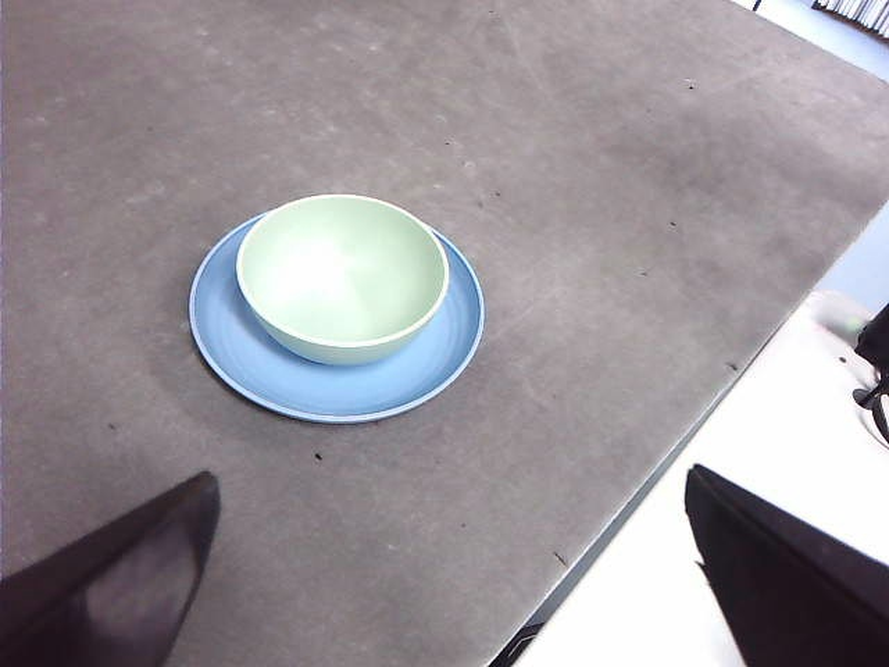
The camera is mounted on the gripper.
Question: Is the bowl at x=341, y=271 placed to the right of the hand?
(A) Yes
(B) No
Answer: (B) No

Question: To reach the blue plate at x=297, y=388, which vertical direction in the picture must the bowl at x=341, y=271 travel?
(A) up
(B) down
Answer: (B) down

Question: Should the gripper move to the right or to the left in order to pull away from the blue plate at x=297, y=388?
(A) left
(B) right
Answer: (B) right

